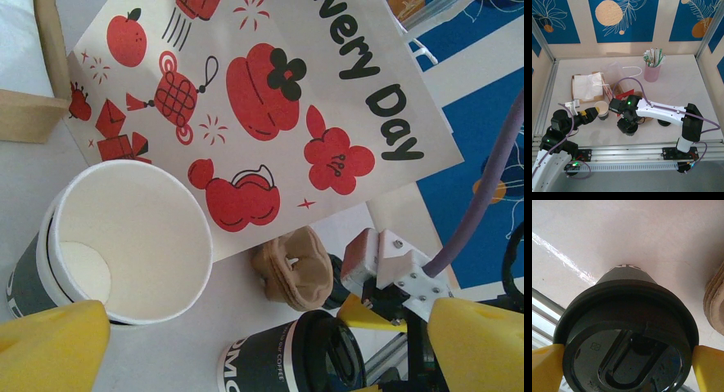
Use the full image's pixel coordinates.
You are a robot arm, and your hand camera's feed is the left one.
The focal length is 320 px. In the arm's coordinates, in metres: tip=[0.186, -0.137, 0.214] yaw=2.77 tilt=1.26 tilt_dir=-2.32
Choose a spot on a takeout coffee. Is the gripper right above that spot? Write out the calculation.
Takeout coffee: pixel (123, 237)
Spot straight below the gripper: (24, 379)
Offset right in the picture ≈ 0.010 m
Offset up in the picture ≈ 0.084 m
Picture right, in the arm's axes = (cos(yaw), sin(yaw)) = (cos(2.77), sin(2.77)) = (-0.932, 0.363)
Picture up, in the arm's axes = (-sin(yaw), cos(yaw)) = (-0.363, -0.932)
Move = offset right × picture right + offset up × picture up = 0.010 × (-0.932, 0.363) + 0.084 × (-0.363, -0.932) = (-0.040, -0.075) m
Target = tip + move = (0.186, -0.137) + (-0.040, -0.075) = (0.146, -0.212) m
Distance to move = √((-0.040)² + (-0.075)²) = 0.085 m
Lined up (within 0.02 m)? 0.085 ≥ 0.02, so no
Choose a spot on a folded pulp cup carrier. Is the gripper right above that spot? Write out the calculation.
Folded pulp cup carrier: pixel (299, 264)
Spot straight below the gripper: (24, 379)
Offset right in the picture ≈ 0.264 m
Offset up in the picture ≈ 0.158 m
Picture right, in the arm's axes = (cos(yaw), sin(yaw)) = (cos(2.77), sin(2.77)) = (-0.932, 0.363)
Picture up, in the arm's axes = (-sin(yaw), cos(yaw)) = (-0.363, -0.932)
Move = offset right × picture right + offset up × picture up = 0.264 × (-0.932, 0.363) + 0.158 × (-0.363, -0.932) = (-0.303, -0.051) m
Target = tip + move = (0.186, -0.137) + (-0.303, -0.051) = (-0.117, -0.188) m
Distance to move = √((-0.303)² + (-0.051)²) = 0.307 m
Lined up (within 0.02 m)? 0.307 ≥ 0.02, so no
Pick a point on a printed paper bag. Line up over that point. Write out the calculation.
Printed paper bag: pixel (270, 107)
Spot straight below the gripper: (24, 379)
Offset right in the picture ≈ 0.024 m
Offset up in the picture ≈ 0.133 m
Picture right, in the arm's axes = (cos(yaw), sin(yaw)) = (cos(2.77), sin(2.77)) = (-0.932, 0.363)
Picture up, in the arm's axes = (-sin(yaw), cos(yaw)) = (-0.363, -0.932)
Move = offset right × picture right + offset up × picture up = 0.024 × (-0.932, 0.363) + 0.133 × (-0.363, -0.932) = (-0.071, -0.115) m
Target = tip + move = (0.186, -0.137) + (-0.071, -0.115) = (0.115, -0.252) m
Distance to move = √((-0.071)² + (-0.115)²) = 0.135 m
Lined up before the move (within 0.02 m)? 0.135 ≥ 0.02, so no
